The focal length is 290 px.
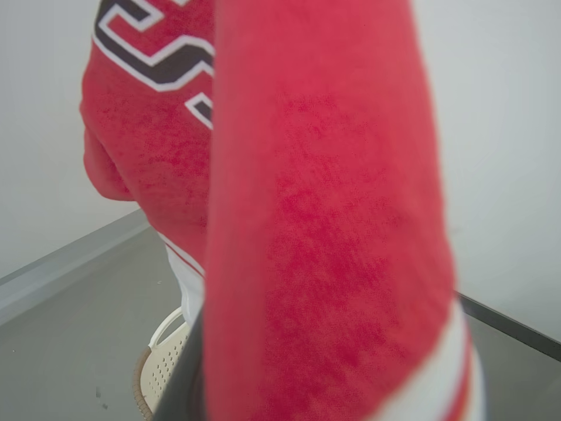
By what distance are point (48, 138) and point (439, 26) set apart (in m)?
0.827

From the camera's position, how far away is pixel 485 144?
0.609 metres

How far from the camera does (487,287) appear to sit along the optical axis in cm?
69.9

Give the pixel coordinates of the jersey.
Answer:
[329,234]

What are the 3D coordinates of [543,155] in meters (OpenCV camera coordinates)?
(0.466, -0.096, 0.560)

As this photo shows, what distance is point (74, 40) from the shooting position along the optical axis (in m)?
0.569

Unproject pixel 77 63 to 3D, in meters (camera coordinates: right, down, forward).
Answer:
(-0.440, -0.322, 0.597)

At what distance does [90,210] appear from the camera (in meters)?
0.727

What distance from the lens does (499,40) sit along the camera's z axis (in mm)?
541

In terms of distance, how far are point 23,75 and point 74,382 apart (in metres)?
0.579

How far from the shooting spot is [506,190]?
61.3 cm

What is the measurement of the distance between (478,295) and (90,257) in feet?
3.309

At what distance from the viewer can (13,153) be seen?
0.550m

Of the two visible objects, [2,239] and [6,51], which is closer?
[6,51]

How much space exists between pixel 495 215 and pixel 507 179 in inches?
3.09

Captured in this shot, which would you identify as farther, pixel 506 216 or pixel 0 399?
pixel 506 216

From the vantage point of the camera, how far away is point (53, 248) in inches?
26.30

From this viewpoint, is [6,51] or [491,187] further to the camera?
[491,187]
